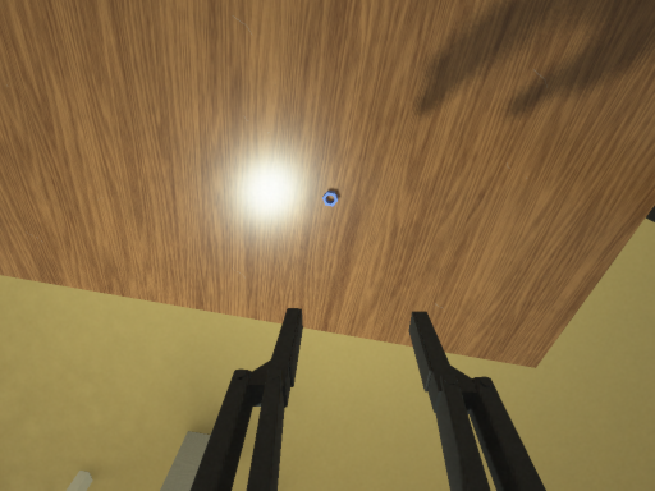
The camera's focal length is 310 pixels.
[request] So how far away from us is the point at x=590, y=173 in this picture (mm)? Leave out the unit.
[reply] 334
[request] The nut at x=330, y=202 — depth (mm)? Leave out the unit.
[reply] 369
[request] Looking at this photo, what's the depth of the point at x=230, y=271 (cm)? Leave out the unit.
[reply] 43.6
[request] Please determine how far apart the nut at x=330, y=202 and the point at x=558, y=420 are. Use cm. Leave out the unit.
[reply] 210.0
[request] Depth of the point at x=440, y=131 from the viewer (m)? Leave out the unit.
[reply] 0.326
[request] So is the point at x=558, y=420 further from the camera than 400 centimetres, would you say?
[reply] nope
